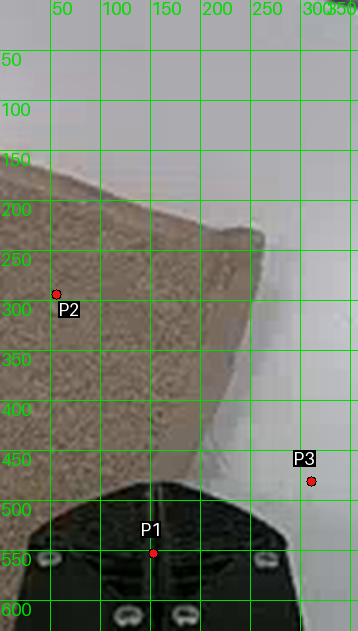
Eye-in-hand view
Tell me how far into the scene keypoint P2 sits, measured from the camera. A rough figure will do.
10 inches.
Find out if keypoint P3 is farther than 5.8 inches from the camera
Yes.
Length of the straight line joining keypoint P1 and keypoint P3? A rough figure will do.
3 inches.
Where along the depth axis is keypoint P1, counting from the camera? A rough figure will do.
7 inches.
